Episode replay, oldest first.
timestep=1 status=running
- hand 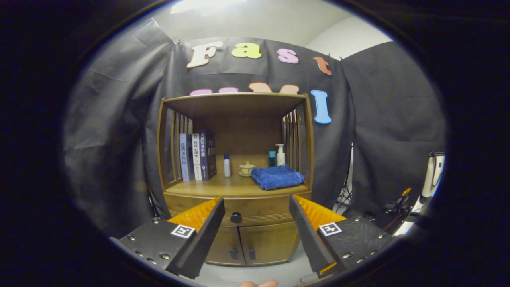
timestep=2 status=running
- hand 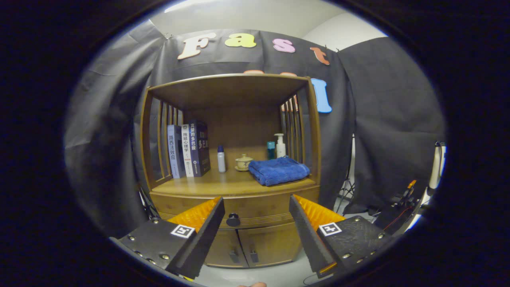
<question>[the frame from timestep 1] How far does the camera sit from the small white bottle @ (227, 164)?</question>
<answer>It's about 0.639 metres away.</answer>
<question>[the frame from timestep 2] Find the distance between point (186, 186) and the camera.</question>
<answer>About 0.380 metres from the camera.</answer>
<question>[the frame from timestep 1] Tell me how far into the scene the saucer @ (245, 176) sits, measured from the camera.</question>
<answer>Looks like 0.634 metres.</answer>
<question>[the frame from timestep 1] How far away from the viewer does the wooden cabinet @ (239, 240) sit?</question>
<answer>Approximately 0.384 metres.</answer>
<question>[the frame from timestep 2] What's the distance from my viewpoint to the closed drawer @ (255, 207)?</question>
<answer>I'd say 0.324 metres.</answer>
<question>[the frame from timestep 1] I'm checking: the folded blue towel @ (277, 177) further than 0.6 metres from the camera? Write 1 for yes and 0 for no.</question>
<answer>0</answer>
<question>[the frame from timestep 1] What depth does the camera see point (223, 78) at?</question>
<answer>0.716 metres.</answer>
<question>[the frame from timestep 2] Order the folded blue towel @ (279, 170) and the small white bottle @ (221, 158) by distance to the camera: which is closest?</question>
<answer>I'd say the folded blue towel.</answer>
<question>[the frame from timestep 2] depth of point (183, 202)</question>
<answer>Roughly 0.295 metres from the viewpoint.</answer>
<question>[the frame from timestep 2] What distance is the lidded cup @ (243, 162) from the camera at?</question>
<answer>0.559 metres.</answer>
